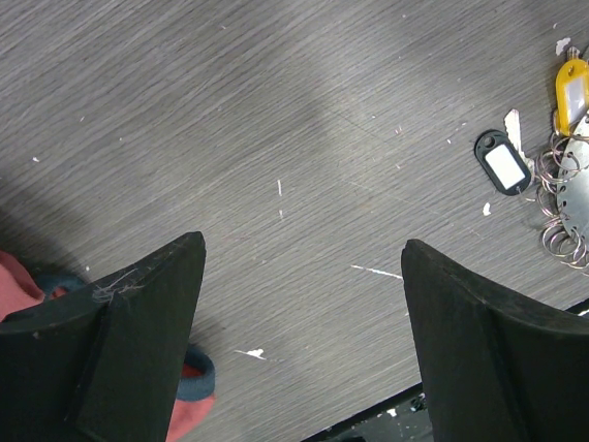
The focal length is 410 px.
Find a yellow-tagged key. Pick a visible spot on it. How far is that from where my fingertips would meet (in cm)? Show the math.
Where the fingertips would meet: pixel (301, 242), depth ≈ 14.9 cm
Yellow-tagged key: pixel (572, 80), depth ≈ 23.3 cm
Ahead = object depth - fingertip depth = 23.3 - 14.9 = 8.4 cm
Right of the fingertips ≈ 15.6 cm
Down from the fingertips ≈ -8.4 cm
Total distance = √(ahead² + right² + down²) = √(8.4² + 15.6² + (-8.4)²) = 19.6 cm
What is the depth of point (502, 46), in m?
0.229
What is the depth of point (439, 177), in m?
0.255
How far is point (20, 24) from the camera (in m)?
0.200
